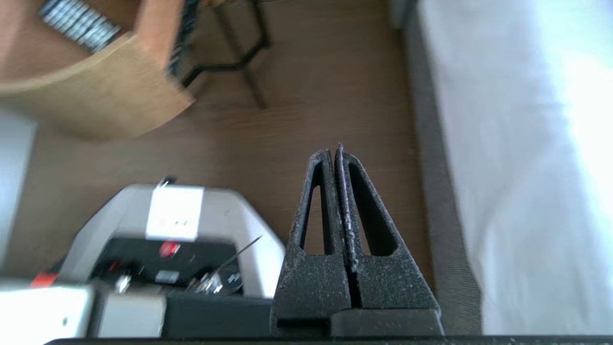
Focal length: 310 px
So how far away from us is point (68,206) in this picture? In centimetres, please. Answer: 90.7 cm.
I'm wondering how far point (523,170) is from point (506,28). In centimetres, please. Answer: 17.3 cm.
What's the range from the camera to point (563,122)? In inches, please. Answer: 12.2 in.
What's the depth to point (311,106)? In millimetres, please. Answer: 922 mm.
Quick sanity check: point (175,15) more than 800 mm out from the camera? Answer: No.
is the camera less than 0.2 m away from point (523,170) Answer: No.
